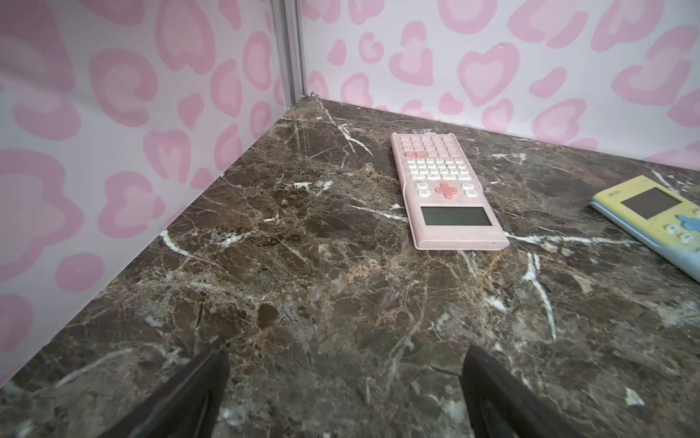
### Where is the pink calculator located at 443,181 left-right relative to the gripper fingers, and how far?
105 millimeters to the right.

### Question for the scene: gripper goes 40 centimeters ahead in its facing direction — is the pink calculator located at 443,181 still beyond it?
No.

